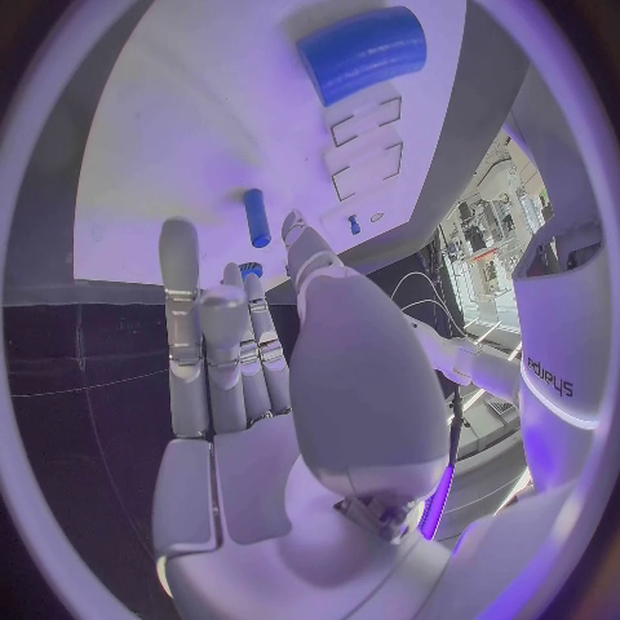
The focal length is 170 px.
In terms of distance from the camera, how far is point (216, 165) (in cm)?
10.6

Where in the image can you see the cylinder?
[362, 53]

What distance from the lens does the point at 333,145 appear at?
12.3 cm

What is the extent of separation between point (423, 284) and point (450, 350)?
0.341m

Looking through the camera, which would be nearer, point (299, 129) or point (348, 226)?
point (299, 129)

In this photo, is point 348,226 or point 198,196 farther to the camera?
point 348,226

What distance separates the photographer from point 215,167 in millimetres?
106

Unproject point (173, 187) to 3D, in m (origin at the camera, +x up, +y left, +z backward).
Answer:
(0.078, 0.103, -0.102)

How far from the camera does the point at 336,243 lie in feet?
1.012

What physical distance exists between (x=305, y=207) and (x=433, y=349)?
43.7 centimetres

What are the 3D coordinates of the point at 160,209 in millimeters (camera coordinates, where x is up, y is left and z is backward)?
(70, 125, -112)

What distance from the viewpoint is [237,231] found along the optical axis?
18.7cm

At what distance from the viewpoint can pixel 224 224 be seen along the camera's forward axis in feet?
0.547

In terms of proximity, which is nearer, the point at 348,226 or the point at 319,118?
the point at 319,118

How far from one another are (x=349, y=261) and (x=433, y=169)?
11.53 inches

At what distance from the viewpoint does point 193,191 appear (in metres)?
0.115

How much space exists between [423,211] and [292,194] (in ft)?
0.975

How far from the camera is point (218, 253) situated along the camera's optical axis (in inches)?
8.34
